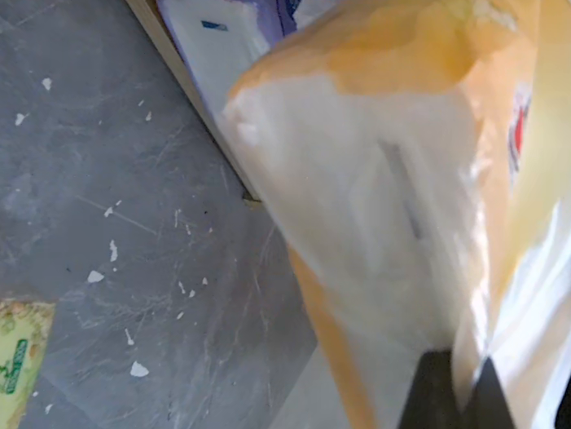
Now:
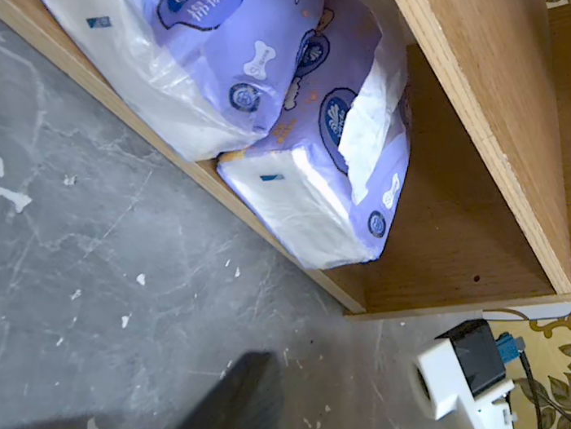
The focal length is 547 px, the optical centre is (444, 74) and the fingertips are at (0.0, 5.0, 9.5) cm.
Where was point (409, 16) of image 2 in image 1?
out of view
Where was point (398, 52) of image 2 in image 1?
out of view
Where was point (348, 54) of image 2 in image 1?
out of view
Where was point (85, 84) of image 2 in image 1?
out of view
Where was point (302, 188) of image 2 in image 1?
[243, 47]
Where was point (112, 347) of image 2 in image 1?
out of view
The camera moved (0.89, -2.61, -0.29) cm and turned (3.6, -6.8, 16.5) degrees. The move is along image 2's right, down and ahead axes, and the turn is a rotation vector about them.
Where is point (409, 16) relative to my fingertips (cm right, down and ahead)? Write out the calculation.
Same point in image 1: out of view, so can't triangulate
Estimated depth ≈ 19.5 cm
Right of the camera ≈ -1.3 cm
Down from the camera ≈ -1.9 cm
From the fingertips = (right, down, depth) − fingertips = (-1.3, -1.9, 19.5) − (0.0, 5.0, 9.5) = (-1.3, -6.9, 10.0) cm
Between the fingers? no
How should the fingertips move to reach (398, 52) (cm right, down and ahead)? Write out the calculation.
Same point in image 1: out of view, so can't triangulate
Estimated depth ≈ 32.5 cm
Right of the camera = (x − centre x) × depth ÷ focal length = (398 − 444) × 32.5 ÷ 547 = -2.7 cm
Down from the camera = (y − centre y) × depth ÷ focal length = (52 − 74) × 32.5 ÷ 547 = -1.3 cm
From the fingertips = (right, down, depth) − fingertips = (-2.7, -1.3, 32.5) − (0.0, 5.0, 9.5) = (-2.7, -6.3, 23.0) cm
Between the fingers? no
